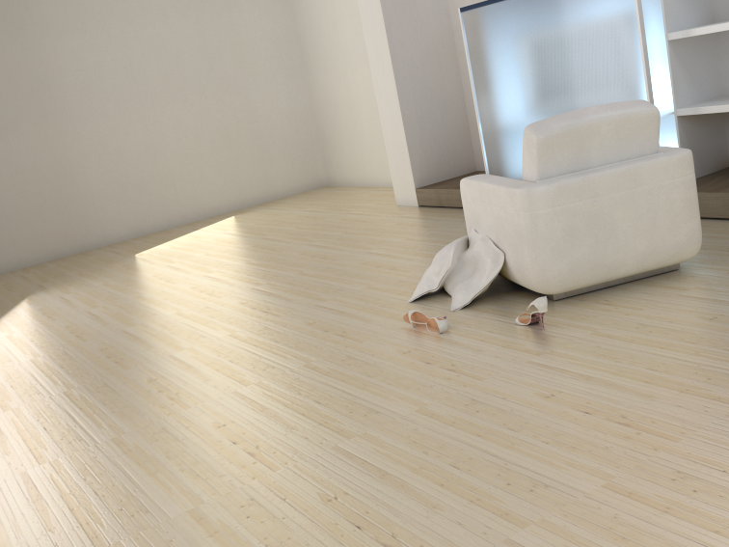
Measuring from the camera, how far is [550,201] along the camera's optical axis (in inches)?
153

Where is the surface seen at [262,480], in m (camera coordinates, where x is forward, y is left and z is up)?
(2.81, 0.33, -0.68)

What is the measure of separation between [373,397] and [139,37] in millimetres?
7011

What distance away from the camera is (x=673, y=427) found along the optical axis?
2614 mm

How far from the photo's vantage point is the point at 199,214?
9.70m

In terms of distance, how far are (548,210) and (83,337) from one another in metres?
3.01

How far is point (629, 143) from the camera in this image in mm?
4018

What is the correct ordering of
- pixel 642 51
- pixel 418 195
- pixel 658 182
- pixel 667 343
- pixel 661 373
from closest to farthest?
pixel 661 373
pixel 667 343
pixel 658 182
pixel 642 51
pixel 418 195

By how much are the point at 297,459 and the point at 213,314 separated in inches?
94.0

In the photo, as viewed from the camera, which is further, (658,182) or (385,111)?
(385,111)

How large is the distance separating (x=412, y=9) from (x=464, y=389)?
16.2 ft

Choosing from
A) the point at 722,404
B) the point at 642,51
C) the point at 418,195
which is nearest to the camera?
the point at 722,404

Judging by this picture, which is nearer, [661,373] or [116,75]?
[661,373]

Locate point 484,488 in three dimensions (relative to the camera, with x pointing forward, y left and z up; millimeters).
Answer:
(2478, -346, -620)

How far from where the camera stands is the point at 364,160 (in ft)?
31.4

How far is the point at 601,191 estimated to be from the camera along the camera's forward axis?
154 inches

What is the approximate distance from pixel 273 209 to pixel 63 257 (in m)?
2.27

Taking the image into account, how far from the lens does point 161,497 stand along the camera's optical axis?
284 centimetres

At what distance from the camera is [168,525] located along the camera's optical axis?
264cm

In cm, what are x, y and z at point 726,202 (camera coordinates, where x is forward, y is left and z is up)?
(491, -207, 41)

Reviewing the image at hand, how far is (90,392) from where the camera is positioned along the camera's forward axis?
4.14m

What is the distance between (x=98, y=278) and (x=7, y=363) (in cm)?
230
